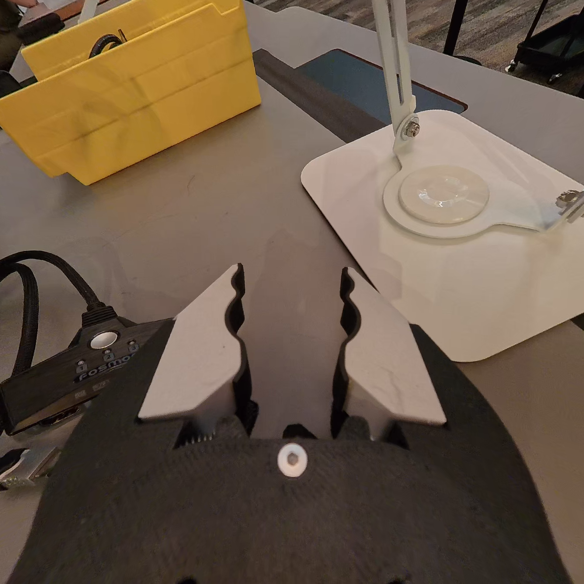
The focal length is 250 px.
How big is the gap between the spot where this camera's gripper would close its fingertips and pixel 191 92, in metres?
0.293

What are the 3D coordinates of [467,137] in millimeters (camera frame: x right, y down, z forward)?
(159, -140, 222)

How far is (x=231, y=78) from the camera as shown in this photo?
30.1 centimetres

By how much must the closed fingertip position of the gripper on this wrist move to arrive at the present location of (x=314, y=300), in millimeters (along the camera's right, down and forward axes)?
(16, 21, 31)

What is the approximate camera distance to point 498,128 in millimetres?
227

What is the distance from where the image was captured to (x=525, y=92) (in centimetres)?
24.3

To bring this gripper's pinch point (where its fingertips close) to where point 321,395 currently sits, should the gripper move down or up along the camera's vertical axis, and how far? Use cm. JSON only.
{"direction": "down", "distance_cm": 7.8}

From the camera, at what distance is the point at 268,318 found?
0.184m

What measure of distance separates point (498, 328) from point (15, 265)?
1.220 feet

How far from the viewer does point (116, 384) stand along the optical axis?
0.224ft

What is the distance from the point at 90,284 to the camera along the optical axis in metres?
0.241

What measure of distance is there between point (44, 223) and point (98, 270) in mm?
152

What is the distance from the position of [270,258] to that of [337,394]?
12.0 centimetres

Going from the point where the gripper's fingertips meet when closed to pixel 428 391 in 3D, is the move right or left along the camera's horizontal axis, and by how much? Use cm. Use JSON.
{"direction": "right", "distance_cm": 3.7}

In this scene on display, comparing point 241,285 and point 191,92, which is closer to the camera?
point 241,285

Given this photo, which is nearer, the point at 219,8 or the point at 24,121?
the point at 24,121

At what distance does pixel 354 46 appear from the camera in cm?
36.6

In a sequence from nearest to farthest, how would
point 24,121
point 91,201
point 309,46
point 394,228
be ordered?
point 394,228 < point 24,121 < point 91,201 < point 309,46

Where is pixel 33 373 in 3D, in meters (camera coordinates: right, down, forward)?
(-0.143, 0.045, 0.136)

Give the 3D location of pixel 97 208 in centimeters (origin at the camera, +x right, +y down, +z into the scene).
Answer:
(-24.0, -10.3, 30.2)

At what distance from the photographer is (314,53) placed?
0.384 m

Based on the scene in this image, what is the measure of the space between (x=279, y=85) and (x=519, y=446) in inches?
18.40

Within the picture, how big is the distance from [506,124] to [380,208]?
153 millimetres

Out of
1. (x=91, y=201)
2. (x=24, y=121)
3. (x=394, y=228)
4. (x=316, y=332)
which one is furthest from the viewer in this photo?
(x=91, y=201)

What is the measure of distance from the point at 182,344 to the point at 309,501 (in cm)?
5.7

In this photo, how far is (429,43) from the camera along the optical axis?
1.681 metres

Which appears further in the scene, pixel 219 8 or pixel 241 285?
pixel 219 8
